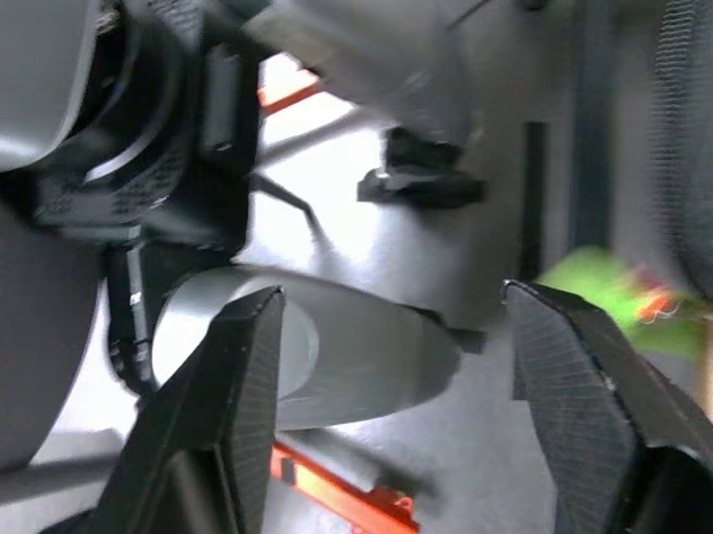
From this vantage point, how far off is the point at (557, 181)?
80.8 cm
Let me know the depth of the point at (331, 117).
89.5 cm
Would you say the point at (3, 148) lies more than 8 cm from where the camera is?
Yes
